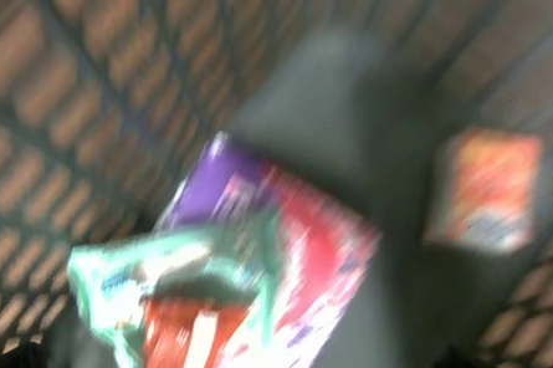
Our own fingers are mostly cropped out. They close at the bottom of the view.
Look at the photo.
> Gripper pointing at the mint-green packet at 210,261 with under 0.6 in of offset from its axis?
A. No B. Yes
A. No
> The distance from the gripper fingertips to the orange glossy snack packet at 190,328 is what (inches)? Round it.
4 in
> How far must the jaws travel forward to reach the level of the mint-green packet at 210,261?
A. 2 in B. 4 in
B. 4 in
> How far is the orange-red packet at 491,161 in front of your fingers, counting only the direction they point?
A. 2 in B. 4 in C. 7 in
C. 7 in
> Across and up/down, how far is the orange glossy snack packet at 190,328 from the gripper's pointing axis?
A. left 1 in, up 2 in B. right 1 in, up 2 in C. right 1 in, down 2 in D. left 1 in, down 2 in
D. left 1 in, down 2 in
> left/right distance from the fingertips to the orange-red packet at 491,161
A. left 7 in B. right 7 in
B. right 7 in
